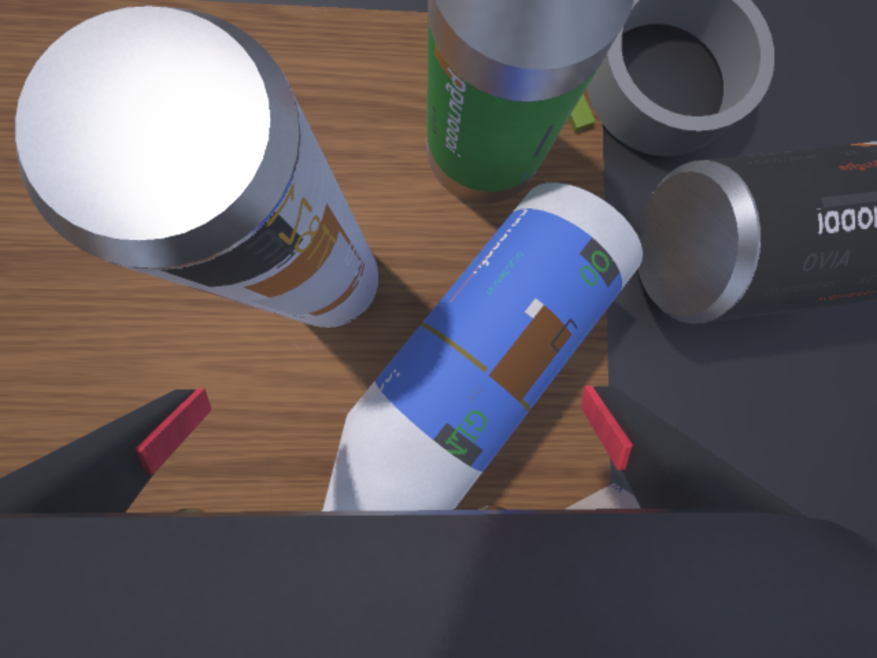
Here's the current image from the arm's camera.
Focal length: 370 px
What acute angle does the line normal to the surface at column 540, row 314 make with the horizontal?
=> 82 deg
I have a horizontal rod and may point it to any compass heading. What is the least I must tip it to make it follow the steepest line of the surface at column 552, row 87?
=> 90 deg
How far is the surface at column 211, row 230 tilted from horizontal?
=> 45 deg
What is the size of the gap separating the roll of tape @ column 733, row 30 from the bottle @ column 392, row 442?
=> 7.7 cm
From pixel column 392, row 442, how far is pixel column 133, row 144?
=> 10.9 cm
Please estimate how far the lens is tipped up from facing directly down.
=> 5 deg
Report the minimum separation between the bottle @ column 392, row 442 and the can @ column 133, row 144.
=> 2.9 cm
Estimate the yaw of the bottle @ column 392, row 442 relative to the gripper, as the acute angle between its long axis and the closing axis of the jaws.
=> 51 deg
